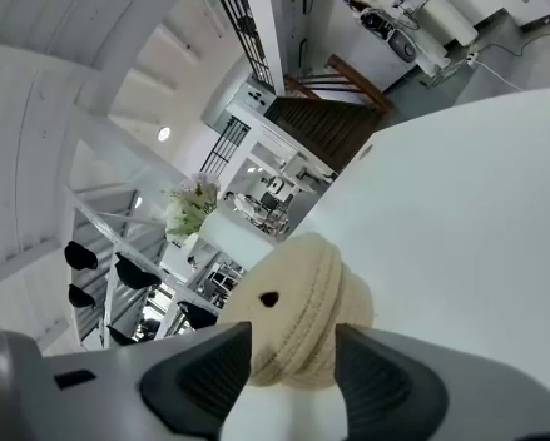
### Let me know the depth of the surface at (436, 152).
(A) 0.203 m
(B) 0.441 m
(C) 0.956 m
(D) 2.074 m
A

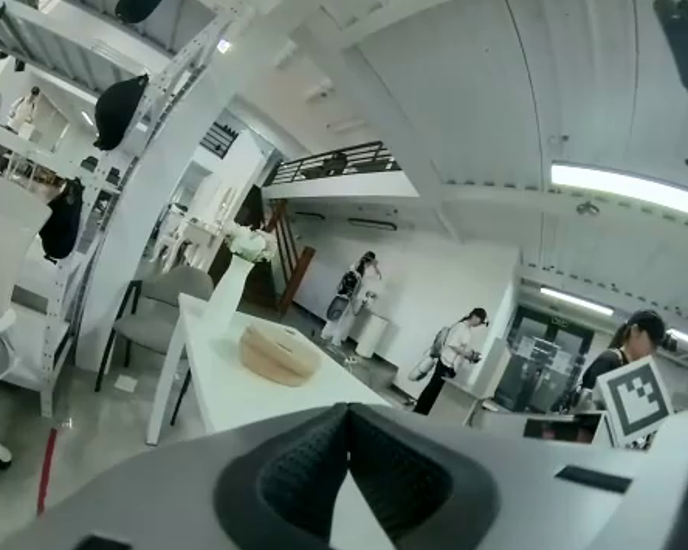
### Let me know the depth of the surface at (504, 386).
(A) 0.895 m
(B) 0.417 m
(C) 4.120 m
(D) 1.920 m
C

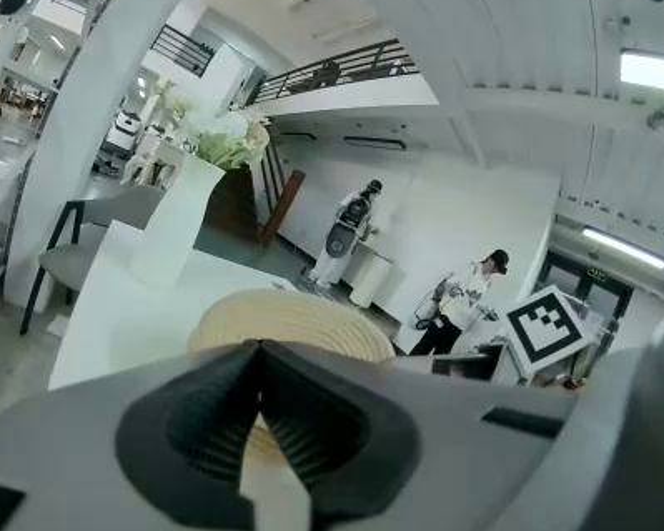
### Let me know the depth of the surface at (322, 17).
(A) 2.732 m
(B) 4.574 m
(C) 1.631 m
B

